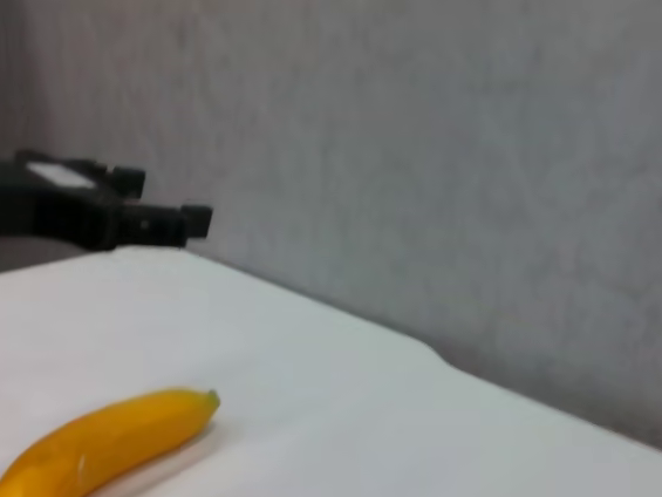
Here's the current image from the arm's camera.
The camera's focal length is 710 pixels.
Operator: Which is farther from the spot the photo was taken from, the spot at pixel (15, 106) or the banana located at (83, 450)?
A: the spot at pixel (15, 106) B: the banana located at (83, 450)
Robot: A
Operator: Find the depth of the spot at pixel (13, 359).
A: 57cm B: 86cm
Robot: A
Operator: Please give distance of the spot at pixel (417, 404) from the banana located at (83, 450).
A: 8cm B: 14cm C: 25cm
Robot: C
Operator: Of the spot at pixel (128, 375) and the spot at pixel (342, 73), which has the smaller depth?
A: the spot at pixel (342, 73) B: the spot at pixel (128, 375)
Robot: B
